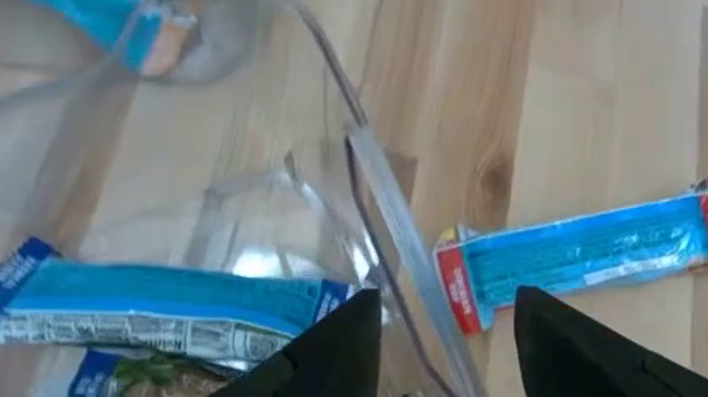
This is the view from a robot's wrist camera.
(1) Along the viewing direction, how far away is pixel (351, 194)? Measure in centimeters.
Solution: 22.3
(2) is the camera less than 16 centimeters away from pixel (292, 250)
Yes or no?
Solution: No
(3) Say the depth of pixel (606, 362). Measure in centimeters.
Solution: 6.6
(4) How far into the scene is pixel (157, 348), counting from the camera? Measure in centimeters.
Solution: 19.3
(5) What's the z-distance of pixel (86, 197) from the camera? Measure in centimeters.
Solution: 22.3
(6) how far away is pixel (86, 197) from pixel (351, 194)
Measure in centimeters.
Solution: 11.1
